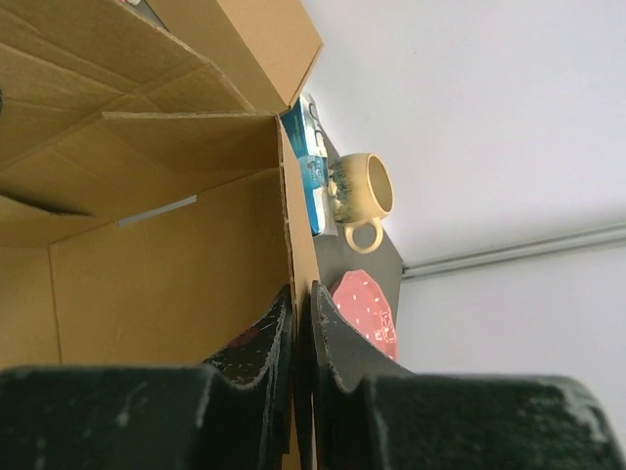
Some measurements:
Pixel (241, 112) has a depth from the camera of 13.5 cm.
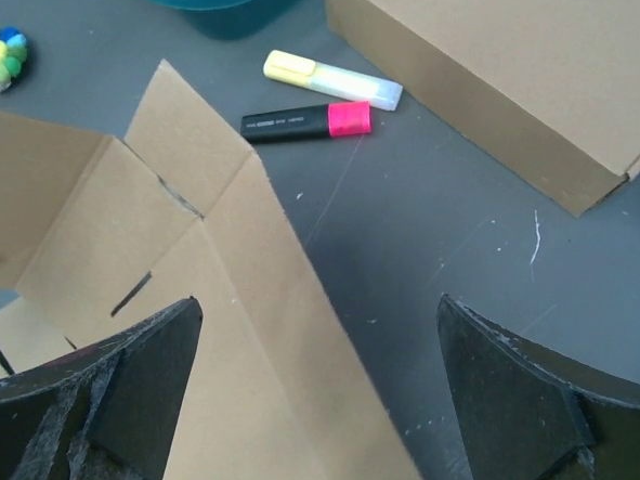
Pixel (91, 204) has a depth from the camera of 25.1 cm.
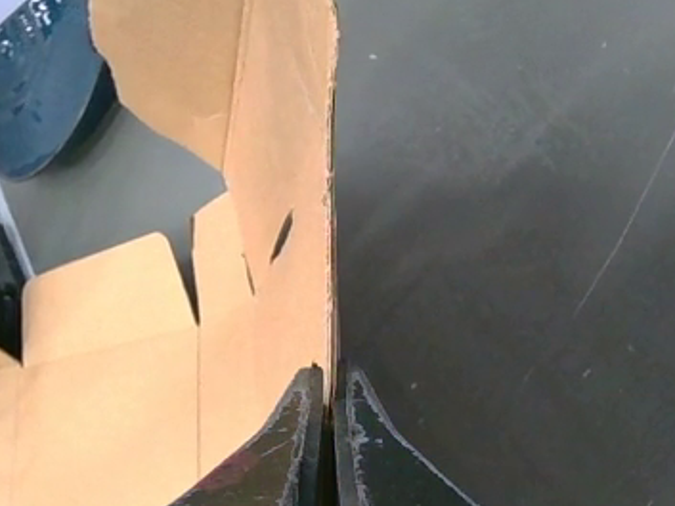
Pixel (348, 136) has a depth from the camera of 38.3 cm.
